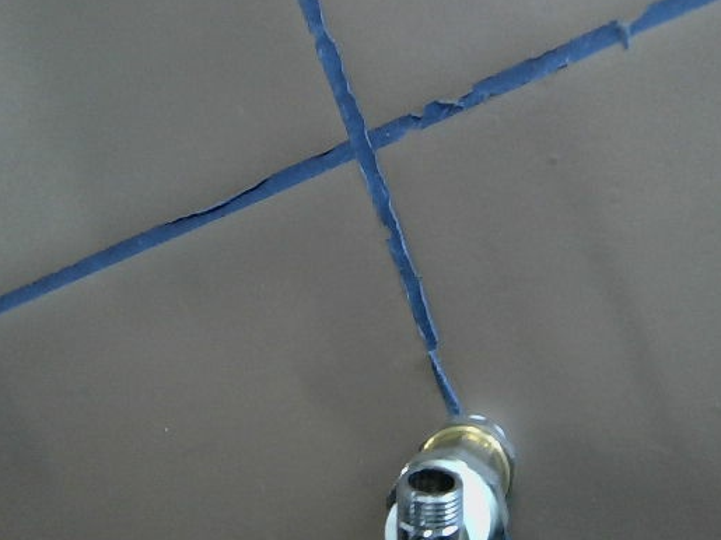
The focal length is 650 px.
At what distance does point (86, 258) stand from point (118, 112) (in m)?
0.084

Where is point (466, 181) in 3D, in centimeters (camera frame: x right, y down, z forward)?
(5.0, -4.2, 30.2)

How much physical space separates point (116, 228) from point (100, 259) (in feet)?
0.067

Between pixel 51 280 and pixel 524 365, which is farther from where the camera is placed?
pixel 51 280

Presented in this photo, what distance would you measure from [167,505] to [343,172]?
0.205 metres

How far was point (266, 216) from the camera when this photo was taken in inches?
13.08

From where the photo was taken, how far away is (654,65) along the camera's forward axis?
0.276m

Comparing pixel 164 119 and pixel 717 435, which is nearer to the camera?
pixel 717 435

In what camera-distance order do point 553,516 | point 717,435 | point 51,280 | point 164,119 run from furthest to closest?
point 51,280, point 164,119, point 553,516, point 717,435

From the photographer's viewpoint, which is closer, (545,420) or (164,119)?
(545,420)

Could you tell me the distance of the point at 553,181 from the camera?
29.1 cm

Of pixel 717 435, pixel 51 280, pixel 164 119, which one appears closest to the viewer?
pixel 717 435

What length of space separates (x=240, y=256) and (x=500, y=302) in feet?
0.442

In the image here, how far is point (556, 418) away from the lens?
29.5cm

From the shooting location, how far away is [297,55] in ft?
1.061

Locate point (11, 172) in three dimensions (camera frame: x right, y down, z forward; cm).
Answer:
(-20.5, -5.7, 37.8)

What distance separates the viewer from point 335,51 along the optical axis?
1.041 feet

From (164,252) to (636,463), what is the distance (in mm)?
254

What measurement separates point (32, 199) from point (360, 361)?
0.709 feet

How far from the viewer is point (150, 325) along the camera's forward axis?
355 millimetres

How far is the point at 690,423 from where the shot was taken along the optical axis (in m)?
0.279

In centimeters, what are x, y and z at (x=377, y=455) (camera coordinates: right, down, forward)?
(0.8, 9.1, 32.0)

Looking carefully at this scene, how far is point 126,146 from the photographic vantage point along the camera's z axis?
355 mm
